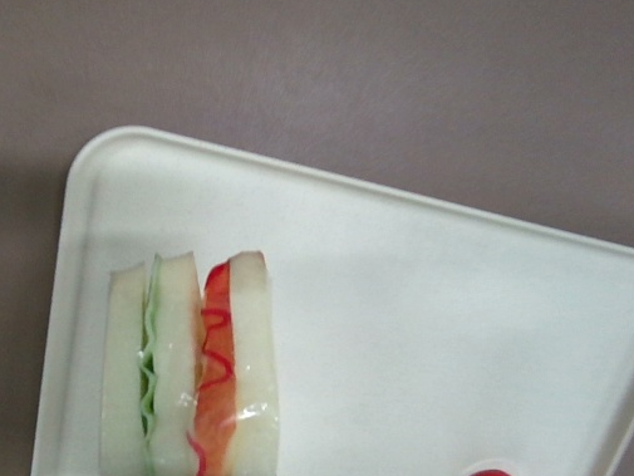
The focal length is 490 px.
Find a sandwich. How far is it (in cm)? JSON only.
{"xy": [188, 398], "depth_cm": 12.4}
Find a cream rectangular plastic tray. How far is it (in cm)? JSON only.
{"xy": [453, 339], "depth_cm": 30.3}
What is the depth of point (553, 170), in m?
0.284
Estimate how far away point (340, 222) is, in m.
0.273
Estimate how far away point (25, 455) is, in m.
0.287
